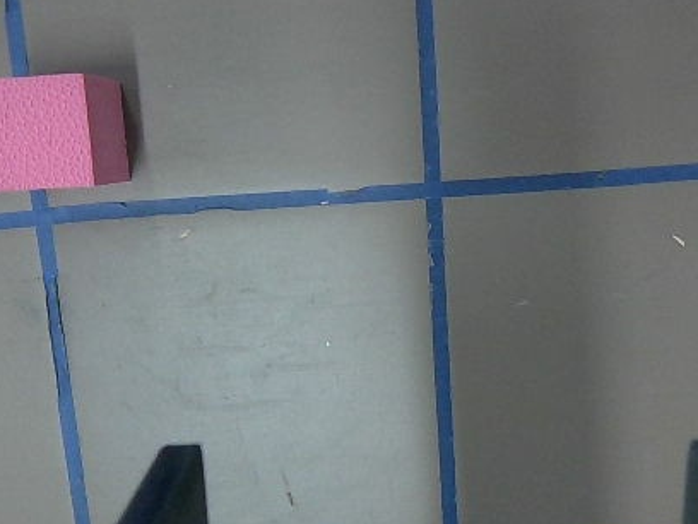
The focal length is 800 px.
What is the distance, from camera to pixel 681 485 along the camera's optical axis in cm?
50.5

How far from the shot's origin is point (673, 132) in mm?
466

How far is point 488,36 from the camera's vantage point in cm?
46.3

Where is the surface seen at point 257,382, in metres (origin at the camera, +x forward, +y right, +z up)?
(0.509, -0.058, -0.076)

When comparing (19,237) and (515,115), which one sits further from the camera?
(19,237)

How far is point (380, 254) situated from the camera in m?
0.490

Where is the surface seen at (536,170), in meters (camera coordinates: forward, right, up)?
(0.475, 0.112, 0.055)

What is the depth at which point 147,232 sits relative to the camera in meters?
0.495

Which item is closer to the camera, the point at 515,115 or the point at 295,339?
the point at 515,115

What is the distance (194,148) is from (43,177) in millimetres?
90

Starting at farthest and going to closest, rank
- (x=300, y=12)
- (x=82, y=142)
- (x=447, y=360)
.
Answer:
(x=447, y=360) > (x=300, y=12) > (x=82, y=142)

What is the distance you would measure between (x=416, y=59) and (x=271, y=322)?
183mm

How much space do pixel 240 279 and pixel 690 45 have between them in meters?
0.302

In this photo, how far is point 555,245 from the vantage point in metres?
0.482

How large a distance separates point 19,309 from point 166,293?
93mm

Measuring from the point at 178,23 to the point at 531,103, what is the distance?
212 mm

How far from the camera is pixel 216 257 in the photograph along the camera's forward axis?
0.496m

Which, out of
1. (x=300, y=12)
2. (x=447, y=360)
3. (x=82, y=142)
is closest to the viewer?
(x=82, y=142)

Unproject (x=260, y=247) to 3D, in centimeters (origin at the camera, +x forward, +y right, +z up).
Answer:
(49.3, -5.4, 0.9)

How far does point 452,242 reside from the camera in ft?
1.594

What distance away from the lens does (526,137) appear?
47.2cm

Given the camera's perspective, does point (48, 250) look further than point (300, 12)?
Yes

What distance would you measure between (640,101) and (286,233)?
22.5 cm
